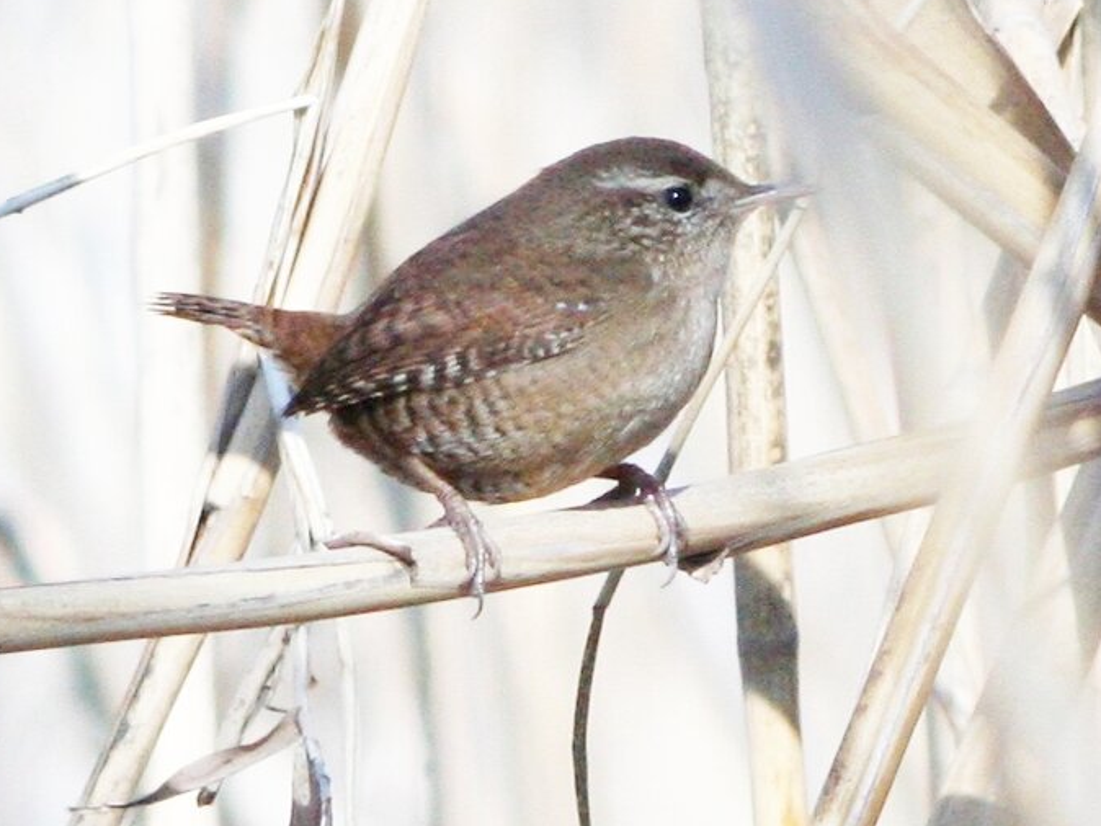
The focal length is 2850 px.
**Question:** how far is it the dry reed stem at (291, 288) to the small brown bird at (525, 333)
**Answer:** about 6.7 centimeters

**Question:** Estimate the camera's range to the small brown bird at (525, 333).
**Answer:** about 45.9 centimeters

